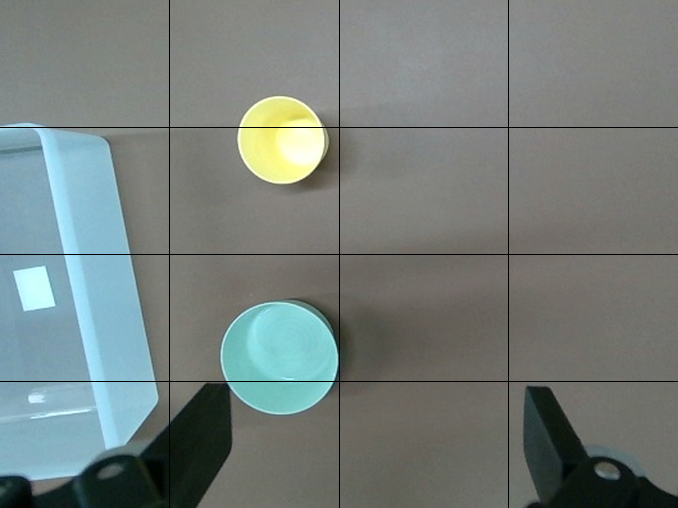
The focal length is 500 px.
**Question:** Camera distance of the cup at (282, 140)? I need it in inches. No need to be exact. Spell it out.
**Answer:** Twenty inches.

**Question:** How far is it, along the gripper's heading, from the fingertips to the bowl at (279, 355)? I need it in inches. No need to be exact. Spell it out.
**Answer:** Fifteen inches.

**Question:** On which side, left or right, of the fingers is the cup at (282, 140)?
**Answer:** Left.

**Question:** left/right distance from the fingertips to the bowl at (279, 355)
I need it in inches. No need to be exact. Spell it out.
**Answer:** Five inches left.

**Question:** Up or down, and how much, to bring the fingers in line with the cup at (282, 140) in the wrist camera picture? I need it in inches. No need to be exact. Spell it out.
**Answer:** Four inches up.

